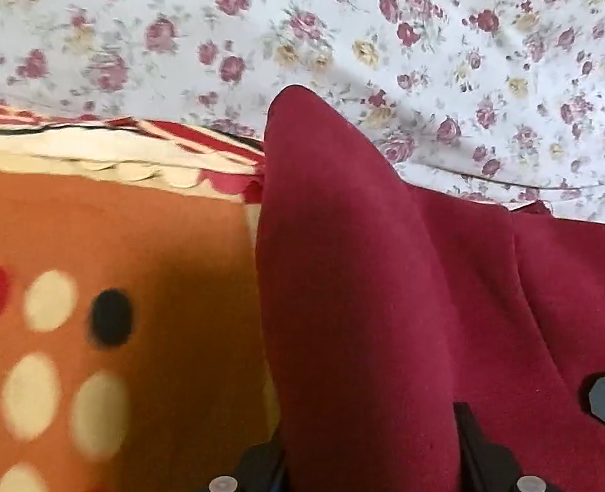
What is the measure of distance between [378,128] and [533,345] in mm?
247

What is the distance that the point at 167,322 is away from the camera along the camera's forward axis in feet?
0.621

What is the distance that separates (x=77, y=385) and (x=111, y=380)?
0.017m

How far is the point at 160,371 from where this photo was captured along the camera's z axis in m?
0.170

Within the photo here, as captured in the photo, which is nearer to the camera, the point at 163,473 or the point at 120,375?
the point at 163,473

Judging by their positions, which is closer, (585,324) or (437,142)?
(585,324)

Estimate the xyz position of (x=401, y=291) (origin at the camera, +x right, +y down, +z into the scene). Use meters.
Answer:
(0.028, 0.013, 0.105)

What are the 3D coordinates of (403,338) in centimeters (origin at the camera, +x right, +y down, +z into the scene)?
(2.6, 2.4, 9.5)

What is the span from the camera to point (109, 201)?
0.763ft

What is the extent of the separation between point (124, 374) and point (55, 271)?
0.245 feet

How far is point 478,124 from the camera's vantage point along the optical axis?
34.1cm

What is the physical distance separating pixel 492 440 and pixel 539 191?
38.4 cm

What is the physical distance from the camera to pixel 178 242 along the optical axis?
0.229 meters

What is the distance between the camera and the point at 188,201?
0.257 meters

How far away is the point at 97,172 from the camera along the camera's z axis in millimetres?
249

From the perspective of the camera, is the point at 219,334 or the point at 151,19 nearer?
the point at 219,334

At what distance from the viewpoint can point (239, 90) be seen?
0.291 m

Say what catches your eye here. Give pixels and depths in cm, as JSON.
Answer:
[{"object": "dark red knitted garment", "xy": [506, 332], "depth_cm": 12.5}, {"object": "white rose-print bedsheet", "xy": [381, 7], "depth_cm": 28.9}]
